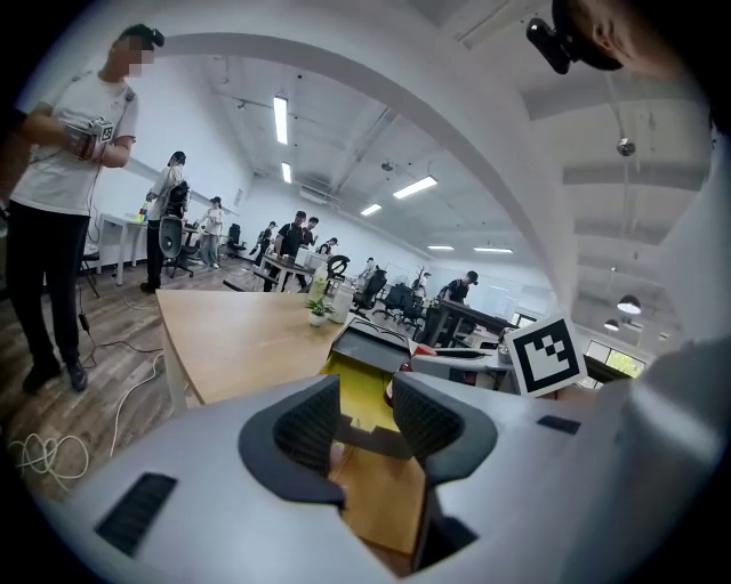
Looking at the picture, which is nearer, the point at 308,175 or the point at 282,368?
the point at 282,368

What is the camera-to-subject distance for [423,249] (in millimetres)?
6228

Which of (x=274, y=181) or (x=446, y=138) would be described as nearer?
(x=446, y=138)

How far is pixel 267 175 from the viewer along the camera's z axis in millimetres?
4602

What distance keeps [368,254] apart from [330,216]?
6.196 feet

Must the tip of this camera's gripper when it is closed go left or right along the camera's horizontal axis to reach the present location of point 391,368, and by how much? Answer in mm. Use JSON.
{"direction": "right", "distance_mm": 47}

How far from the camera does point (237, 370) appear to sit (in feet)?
0.843

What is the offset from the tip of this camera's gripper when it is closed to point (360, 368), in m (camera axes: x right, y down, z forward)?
(-0.023, 0.128, 0.271)

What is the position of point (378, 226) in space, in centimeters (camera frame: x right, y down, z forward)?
(40.7, -224.9, 572.7)

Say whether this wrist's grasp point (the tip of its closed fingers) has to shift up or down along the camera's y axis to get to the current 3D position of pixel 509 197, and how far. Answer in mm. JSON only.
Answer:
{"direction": "up", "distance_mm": 975}

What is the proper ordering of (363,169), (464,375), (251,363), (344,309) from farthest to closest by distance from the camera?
1. (363,169)
2. (344,309)
3. (251,363)
4. (464,375)

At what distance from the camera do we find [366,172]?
4.082 metres

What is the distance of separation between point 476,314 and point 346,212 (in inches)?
219.32

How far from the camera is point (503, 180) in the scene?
3.705 ft

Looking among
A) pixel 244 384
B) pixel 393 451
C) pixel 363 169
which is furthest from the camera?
pixel 363 169

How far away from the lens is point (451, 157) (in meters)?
2.572

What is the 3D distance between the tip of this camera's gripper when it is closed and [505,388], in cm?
13.3

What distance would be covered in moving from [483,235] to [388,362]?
6.207m

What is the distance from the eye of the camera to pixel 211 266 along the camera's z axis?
10.119ft

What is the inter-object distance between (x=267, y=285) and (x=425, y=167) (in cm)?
380.8

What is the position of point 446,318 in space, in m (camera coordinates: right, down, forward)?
(0.640, 0.223, 1.314)

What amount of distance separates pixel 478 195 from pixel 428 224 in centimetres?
271.7

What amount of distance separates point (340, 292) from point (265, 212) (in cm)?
579.1

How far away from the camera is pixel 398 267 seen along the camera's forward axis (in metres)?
6.193

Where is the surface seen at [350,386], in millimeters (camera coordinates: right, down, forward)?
(-35, 201, 337)

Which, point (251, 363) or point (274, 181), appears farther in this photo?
point (274, 181)

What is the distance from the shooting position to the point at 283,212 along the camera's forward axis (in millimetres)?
5052
